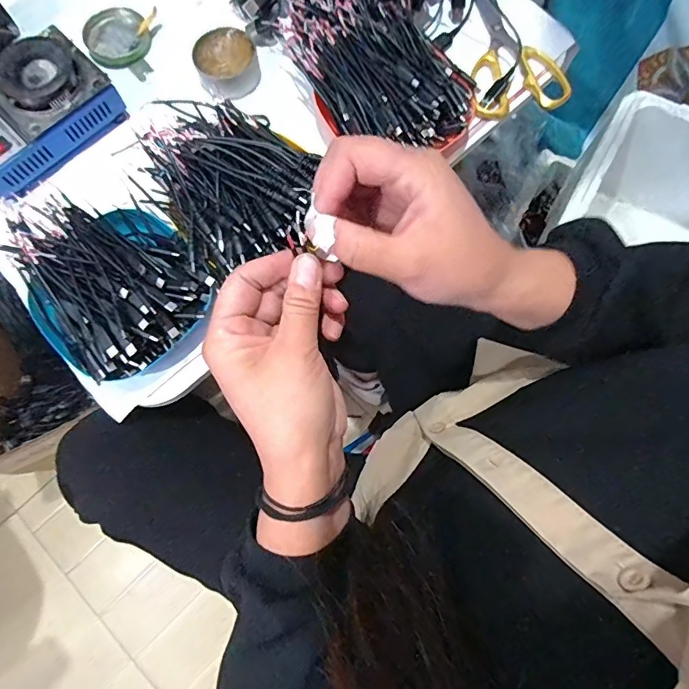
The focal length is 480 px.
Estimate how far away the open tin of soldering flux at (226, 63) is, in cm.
48.6
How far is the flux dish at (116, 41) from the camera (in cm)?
50.1
